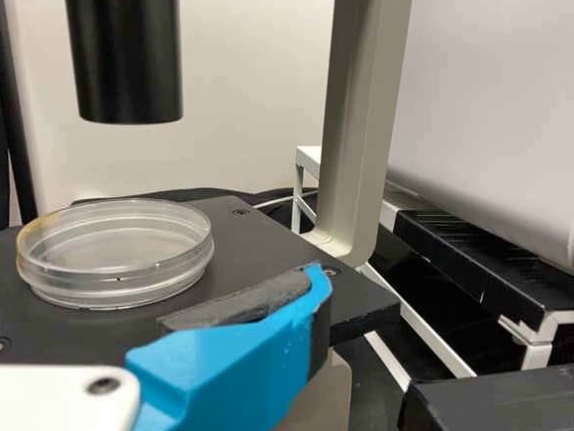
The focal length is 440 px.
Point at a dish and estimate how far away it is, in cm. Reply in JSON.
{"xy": [117, 252], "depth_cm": 24.6}
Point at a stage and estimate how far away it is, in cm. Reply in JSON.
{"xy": [267, 238], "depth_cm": 28.4}
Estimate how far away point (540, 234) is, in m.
0.284
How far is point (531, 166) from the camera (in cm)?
29.6
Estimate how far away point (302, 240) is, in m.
0.282
